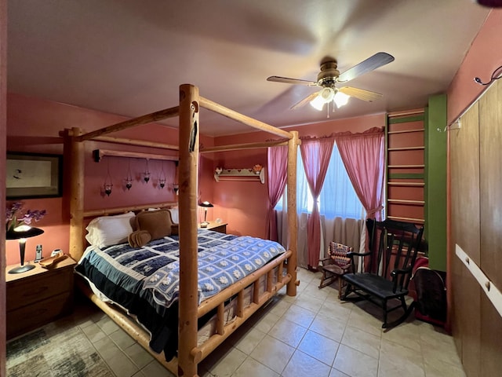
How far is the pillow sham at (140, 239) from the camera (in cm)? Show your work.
Opposite edges: (127, 239), (151, 239)
Actual size ≈ 31.1 cm
Size in pixels = 151 - 127 = 24 px
Focal length ≈ 210 px
Distance from the camera = focal length · actual size / size in pixels = 210 · 31.1 / 24 = 272.1 cm
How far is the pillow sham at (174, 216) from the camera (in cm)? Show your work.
Opposite edges: (172, 207), (177, 223)
Actual size ≈ 28.3 cm
Size in pixels = √((177 - 172)² + (223 - 207)²) = 17 px
Distance from the camera = focal length · actual size / size in pixels = 210 · 28.3 / 17 = 349.6 cm
